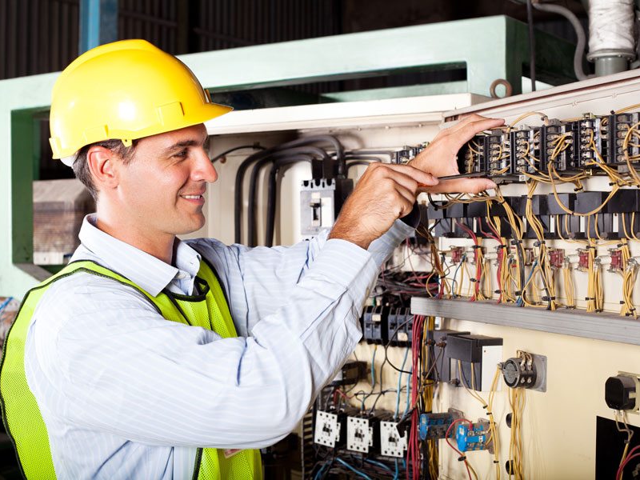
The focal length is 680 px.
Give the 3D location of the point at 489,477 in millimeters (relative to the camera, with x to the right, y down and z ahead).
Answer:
(403, 565, 1636)

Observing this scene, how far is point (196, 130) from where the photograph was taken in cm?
131

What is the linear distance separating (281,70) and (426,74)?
7125 millimetres

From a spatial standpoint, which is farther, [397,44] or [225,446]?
[397,44]

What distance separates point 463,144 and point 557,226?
0.26 metres

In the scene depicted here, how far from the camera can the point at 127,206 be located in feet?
4.18

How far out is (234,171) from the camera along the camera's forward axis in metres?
2.58

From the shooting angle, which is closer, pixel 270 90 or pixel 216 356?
pixel 216 356

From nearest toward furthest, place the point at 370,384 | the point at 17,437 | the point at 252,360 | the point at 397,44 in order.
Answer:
the point at 252,360 < the point at 17,437 < the point at 397,44 < the point at 370,384

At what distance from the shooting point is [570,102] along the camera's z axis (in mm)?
1419

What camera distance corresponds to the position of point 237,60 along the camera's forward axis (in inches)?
81.2

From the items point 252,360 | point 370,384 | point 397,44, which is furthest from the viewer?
point 370,384

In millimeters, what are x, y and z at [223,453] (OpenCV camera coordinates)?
(-180, 399, 1275)

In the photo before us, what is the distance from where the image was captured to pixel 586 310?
139cm

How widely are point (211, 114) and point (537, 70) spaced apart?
1.23 m

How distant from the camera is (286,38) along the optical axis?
27.9 ft

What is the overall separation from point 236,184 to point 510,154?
4.44ft

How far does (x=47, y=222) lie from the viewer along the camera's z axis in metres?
2.91

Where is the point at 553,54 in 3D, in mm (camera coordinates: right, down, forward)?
(750, -599, 2217)

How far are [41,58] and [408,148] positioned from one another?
552 cm

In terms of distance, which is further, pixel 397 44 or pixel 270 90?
pixel 270 90

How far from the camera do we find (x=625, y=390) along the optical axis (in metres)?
1.31

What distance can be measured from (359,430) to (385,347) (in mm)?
273
